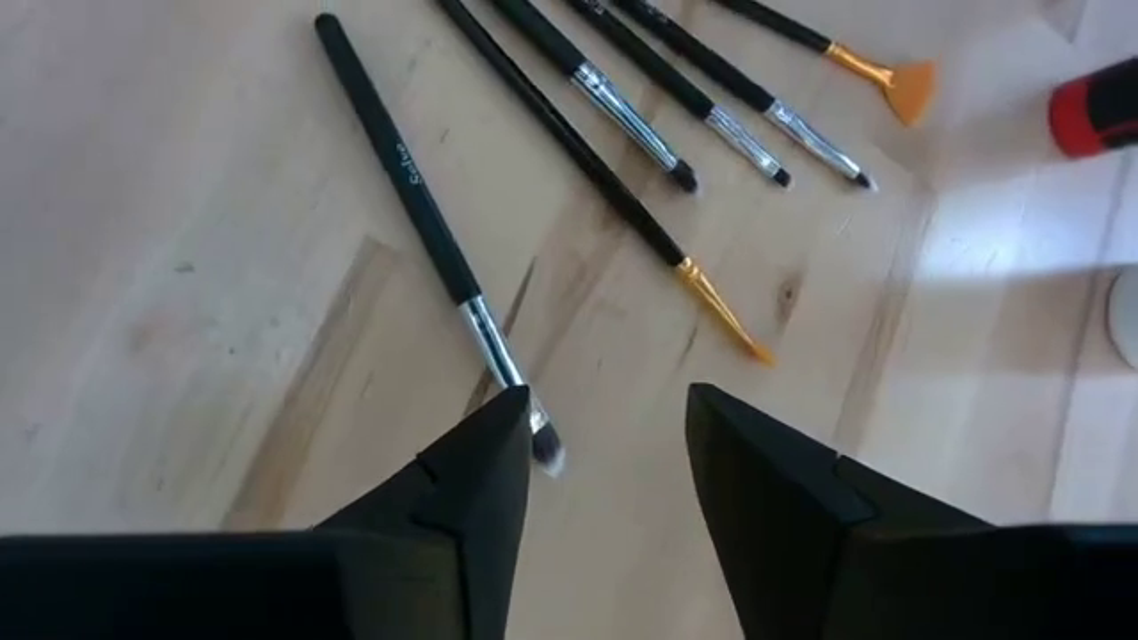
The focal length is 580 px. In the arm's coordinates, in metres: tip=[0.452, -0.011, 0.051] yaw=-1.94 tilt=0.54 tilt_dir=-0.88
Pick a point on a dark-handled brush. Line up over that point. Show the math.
Dark-handled brush: pixel (907, 82)
Where the gripper would land: (545, 400)
Gap right in the image ≈ 0.138 m
Gap up in the image ≈ 0.115 m
Image right, in the arm's axes = (cos(yaw), sin(yaw)) = (cos(-1.94), sin(-1.94)) = (-0.361, -0.933)
Image up, in the arm's axes = (-sin(yaw), cos(yaw)) = (0.933, -0.361)
Move = gap right × image right + gap up × image up = 0.138 × (-0.361, -0.933) + 0.115 × (0.933, -0.361) = (0.057, -0.170) m
Goal = tip + move = (0.452, -0.011) + (0.057, -0.170) = (0.509, -0.181) m
Distance to move = √(0.057² + (-0.170)²) = 0.179 m
Lined up before moving (within 0.02 m)? 0.179 ≥ 0.02, so no
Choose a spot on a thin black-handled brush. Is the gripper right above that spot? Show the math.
Thin black-handled brush: pixel (388, 144)
Where the gripper would land: (545, 400)
Gap right in the image ≈ -0.046 m
Gap up in the image ≈ 0.068 m
Image right, in the arm's axes = (cos(yaw), sin(yaw)) = (cos(-1.94), sin(-1.94)) = (-0.361, -0.933)
Image up, in the arm's axes = (-sin(yaw), cos(yaw)) = (0.933, -0.361)
Move = gap right × image right + gap up × image up = -0.046 × (-0.361, -0.933) + 0.068 × (0.933, -0.361) = (0.080, 0.018) m
Goal = tip + move = (0.452, -0.011) + (0.080, 0.018) = (0.532, 0.007) m
Distance to move = √(0.080² + 0.018²) = 0.082 m
Lined up (within 0.02 m)? 0.082 ≥ 0.02, so no
